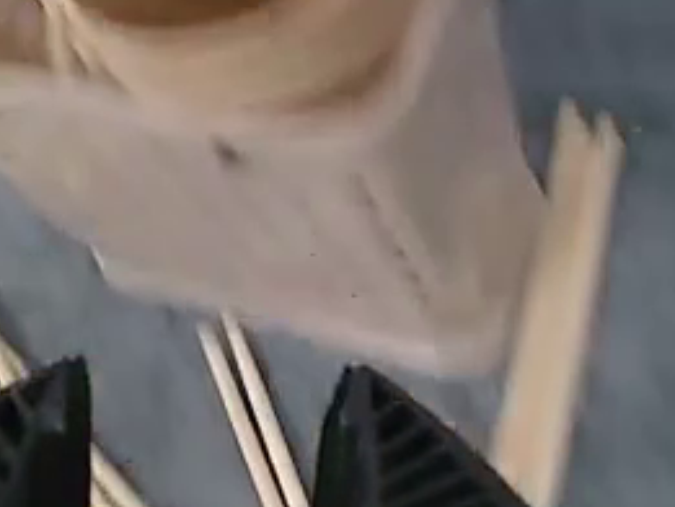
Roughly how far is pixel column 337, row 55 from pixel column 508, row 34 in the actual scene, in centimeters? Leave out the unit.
18.8
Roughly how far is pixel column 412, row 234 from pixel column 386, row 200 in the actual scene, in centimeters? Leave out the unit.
2.0
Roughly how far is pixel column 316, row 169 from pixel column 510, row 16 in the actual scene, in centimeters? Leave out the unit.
18.1
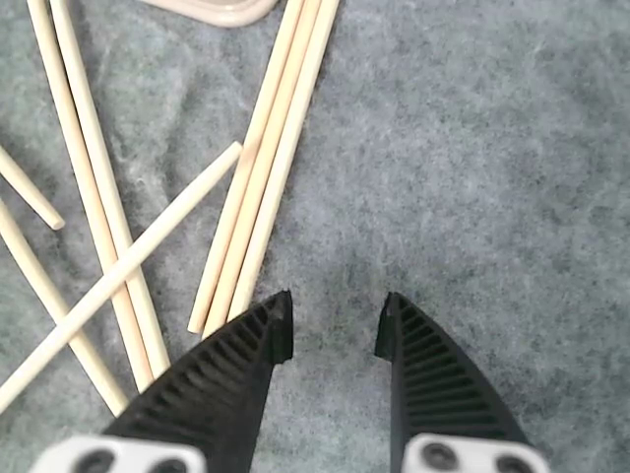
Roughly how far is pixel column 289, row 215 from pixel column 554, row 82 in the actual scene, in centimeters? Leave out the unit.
9.2
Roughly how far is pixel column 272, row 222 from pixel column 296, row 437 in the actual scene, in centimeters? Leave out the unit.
6.6
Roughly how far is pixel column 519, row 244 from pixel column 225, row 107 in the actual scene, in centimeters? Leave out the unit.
10.4
